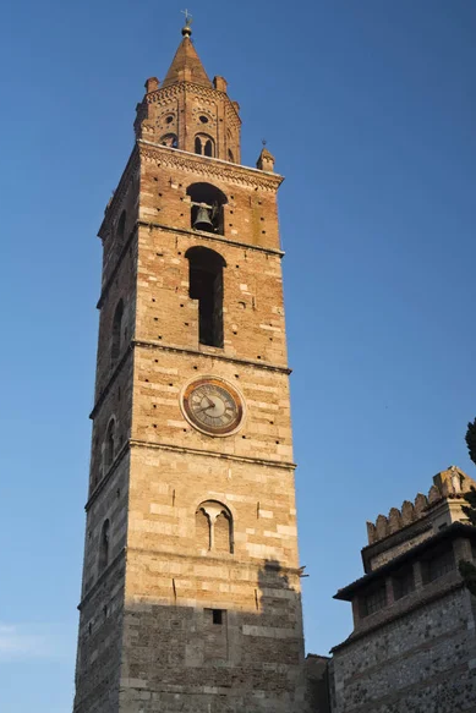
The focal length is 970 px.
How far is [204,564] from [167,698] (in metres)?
3.30

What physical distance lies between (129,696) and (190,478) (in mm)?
5503

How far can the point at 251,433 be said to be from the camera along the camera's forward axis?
25627 millimetres

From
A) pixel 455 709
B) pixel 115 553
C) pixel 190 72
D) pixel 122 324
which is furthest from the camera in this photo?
pixel 190 72

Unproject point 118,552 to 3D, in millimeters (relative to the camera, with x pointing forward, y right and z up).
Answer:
(23185, -2866, -4678)

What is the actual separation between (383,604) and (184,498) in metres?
5.66

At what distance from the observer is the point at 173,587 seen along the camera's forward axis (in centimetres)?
2239

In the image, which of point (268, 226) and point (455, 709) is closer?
point (455, 709)

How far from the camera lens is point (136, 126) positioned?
34.2 metres

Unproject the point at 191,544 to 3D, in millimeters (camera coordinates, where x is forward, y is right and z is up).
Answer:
(23220, -1113, -4509)

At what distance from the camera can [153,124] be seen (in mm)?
32740

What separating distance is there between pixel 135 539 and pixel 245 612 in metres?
3.10

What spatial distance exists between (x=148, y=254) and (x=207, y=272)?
9.41 ft

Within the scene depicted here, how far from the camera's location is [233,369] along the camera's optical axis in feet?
86.8

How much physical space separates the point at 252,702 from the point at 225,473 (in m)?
5.57

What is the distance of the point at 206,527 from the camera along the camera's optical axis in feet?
78.0

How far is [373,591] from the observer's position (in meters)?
21.2

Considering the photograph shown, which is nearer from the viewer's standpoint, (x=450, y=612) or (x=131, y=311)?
(x=450, y=612)

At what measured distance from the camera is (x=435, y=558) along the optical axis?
1973 centimetres

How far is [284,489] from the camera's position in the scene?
2510 cm

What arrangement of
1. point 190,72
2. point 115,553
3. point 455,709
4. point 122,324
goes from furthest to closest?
point 190,72 > point 122,324 > point 115,553 > point 455,709

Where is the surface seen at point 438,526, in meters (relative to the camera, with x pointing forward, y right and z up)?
(25.90, 5.35, -4.54)

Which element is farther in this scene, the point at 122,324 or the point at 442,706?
the point at 122,324
